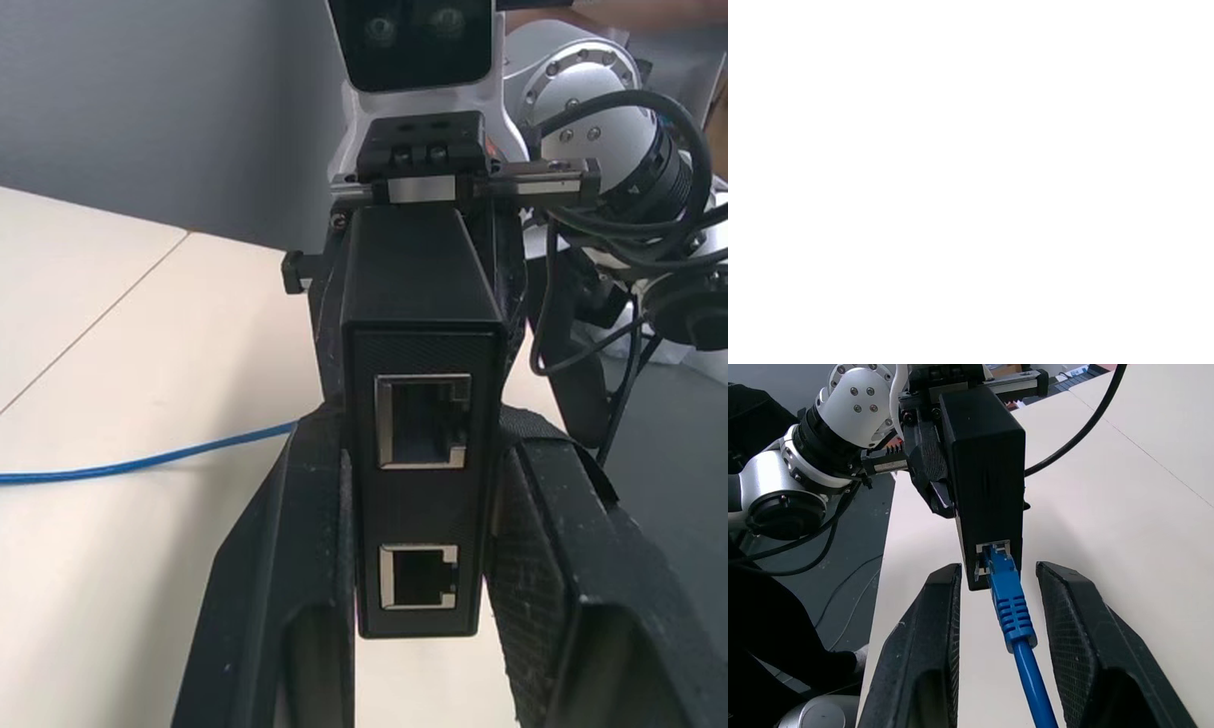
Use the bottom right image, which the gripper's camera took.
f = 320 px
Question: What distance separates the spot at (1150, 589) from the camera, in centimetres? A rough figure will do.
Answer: About 27 centimetres.

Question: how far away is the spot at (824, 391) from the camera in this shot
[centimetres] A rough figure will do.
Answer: About 22 centimetres.

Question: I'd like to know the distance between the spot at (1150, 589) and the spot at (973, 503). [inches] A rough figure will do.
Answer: About 9 inches.

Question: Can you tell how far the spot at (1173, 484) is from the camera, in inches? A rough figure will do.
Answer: About 14 inches.

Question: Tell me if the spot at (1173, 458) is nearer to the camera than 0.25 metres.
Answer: No.

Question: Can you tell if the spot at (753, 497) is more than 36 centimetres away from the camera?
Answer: No.

